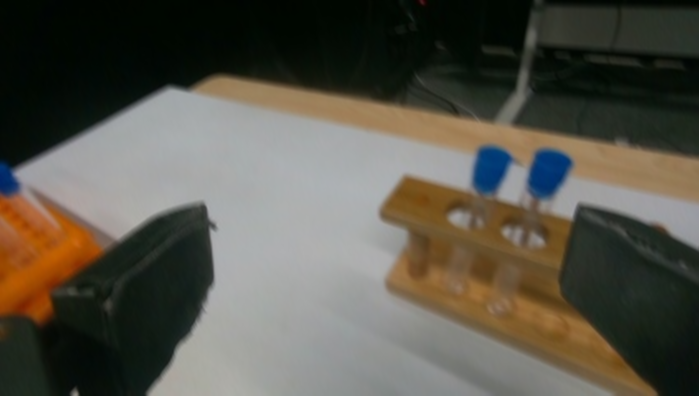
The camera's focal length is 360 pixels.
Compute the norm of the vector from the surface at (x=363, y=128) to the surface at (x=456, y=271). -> Roughly 11.4 in in a straight line.
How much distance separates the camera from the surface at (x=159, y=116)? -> 21.2 in or so.
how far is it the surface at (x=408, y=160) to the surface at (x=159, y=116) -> I get 15.5 in.
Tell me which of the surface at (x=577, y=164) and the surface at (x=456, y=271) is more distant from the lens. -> The surface at (x=577, y=164) is deeper.
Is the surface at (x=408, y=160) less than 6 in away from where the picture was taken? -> no
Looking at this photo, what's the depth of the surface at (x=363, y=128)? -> 18.8 in.
